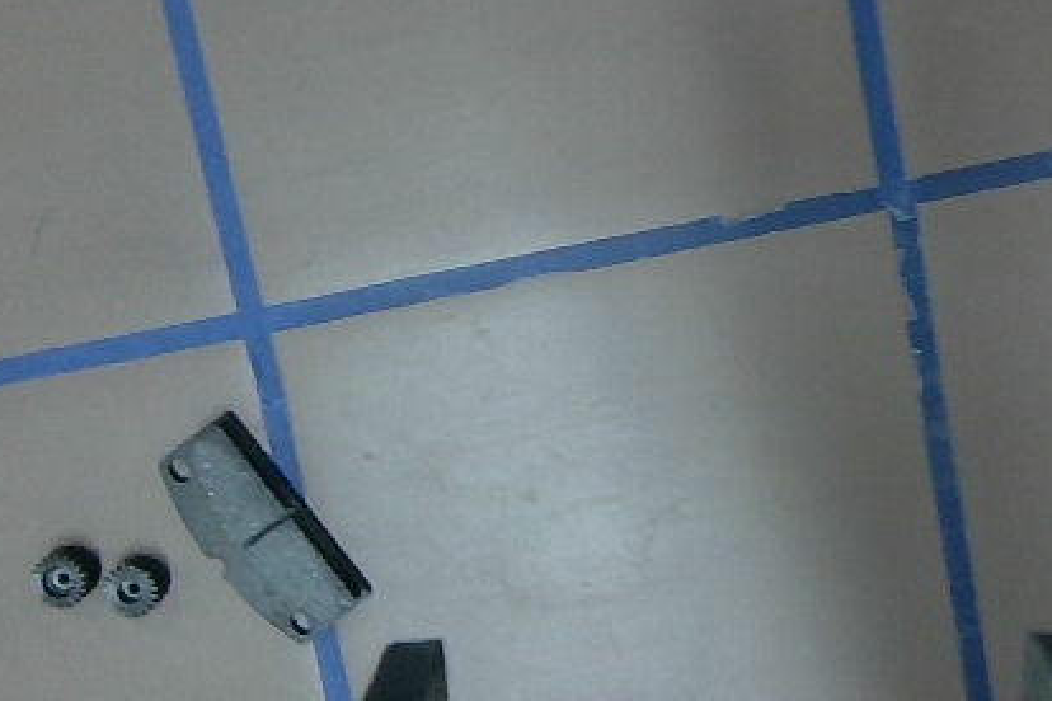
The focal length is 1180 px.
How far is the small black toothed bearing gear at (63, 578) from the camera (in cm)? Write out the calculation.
True size ≈ 2.6 cm
Edge pixels: (41, 597), (94, 554)
Apparent size = √((94 − 41)² + (597 − 554)²) = 68 px
Depth = focal length × true size / apparent size = 1180 × 2.6 / 68 = 45.1 cm
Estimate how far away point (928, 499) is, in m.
0.44
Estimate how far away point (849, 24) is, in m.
0.42
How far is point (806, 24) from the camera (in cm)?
42.4
